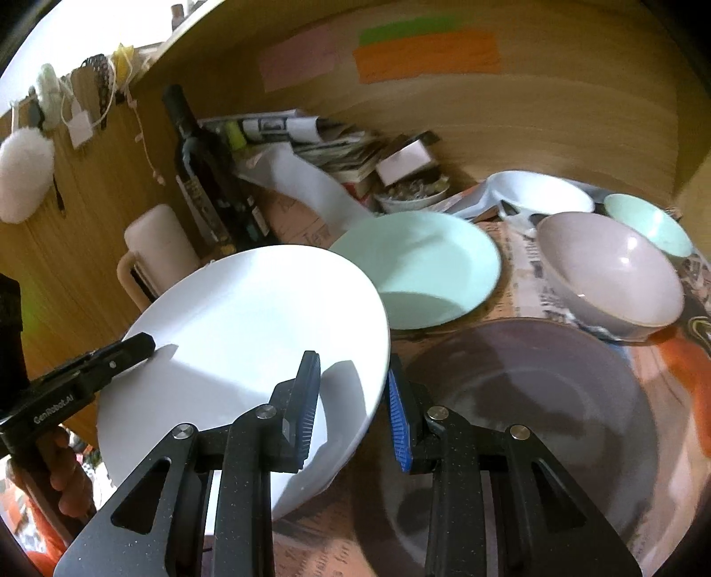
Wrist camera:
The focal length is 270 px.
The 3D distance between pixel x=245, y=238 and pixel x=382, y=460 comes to 28.8 cm.
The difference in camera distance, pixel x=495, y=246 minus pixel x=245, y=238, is -5.1 cm.
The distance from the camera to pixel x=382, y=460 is 13.9 cm.
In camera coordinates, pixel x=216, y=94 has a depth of 36.7 cm.
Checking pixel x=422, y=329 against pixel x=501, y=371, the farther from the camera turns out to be pixel x=422, y=329.
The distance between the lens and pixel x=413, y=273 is 27.1 cm.
